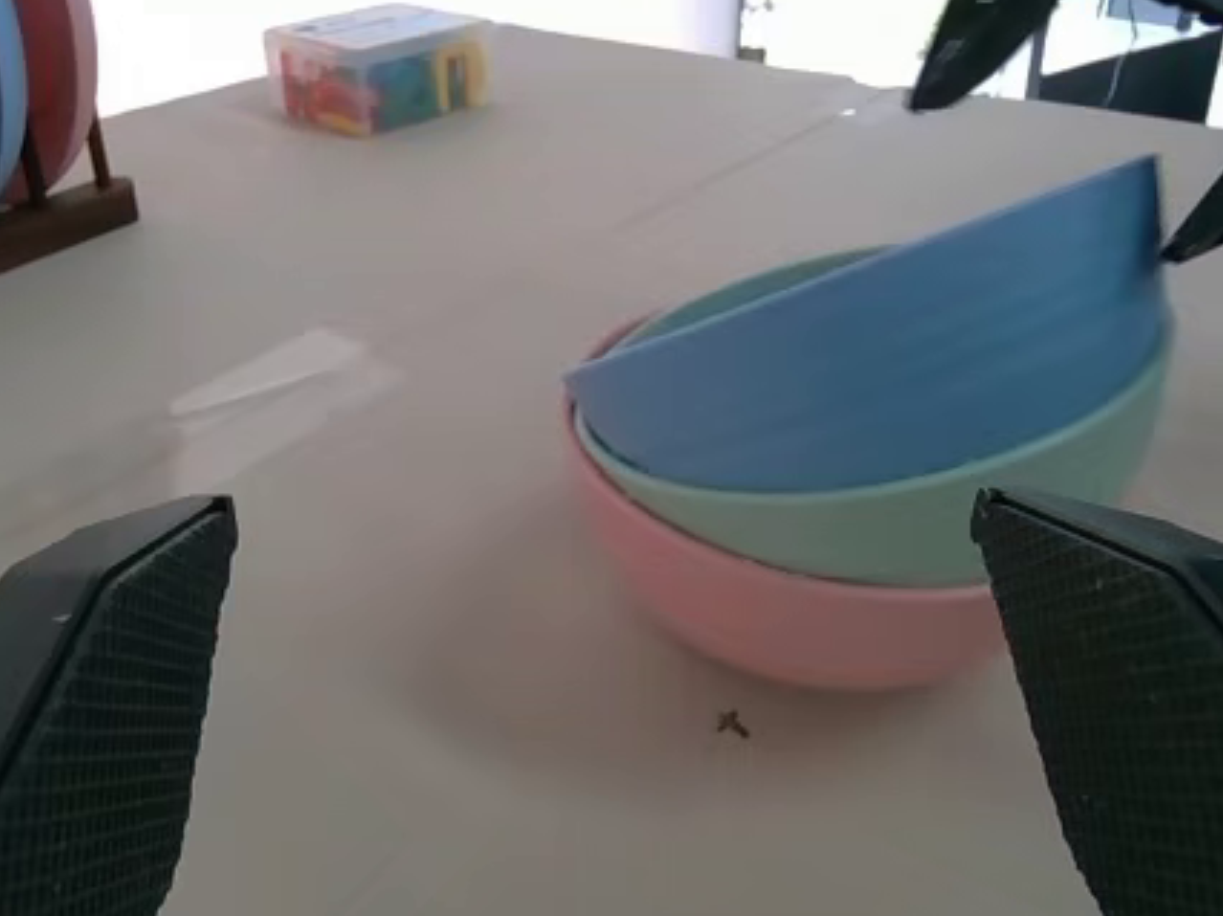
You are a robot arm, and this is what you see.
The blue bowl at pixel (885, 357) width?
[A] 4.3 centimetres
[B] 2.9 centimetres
[A] 4.3 centimetres
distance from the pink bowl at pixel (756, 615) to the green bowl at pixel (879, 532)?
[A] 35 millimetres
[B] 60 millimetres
[A] 35 millimetres
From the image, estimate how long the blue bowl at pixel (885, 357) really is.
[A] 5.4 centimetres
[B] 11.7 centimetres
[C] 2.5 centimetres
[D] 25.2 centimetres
[B] 11.7 centimetres
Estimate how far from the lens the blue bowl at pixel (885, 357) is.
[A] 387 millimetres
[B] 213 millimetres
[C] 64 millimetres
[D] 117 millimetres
[B] 213 millimetres
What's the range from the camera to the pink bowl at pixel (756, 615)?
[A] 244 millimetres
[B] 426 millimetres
[A] 244 millimetres
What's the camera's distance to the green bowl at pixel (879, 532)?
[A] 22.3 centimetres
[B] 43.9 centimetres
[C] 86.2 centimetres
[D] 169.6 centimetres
[A] 22.3 centimetres
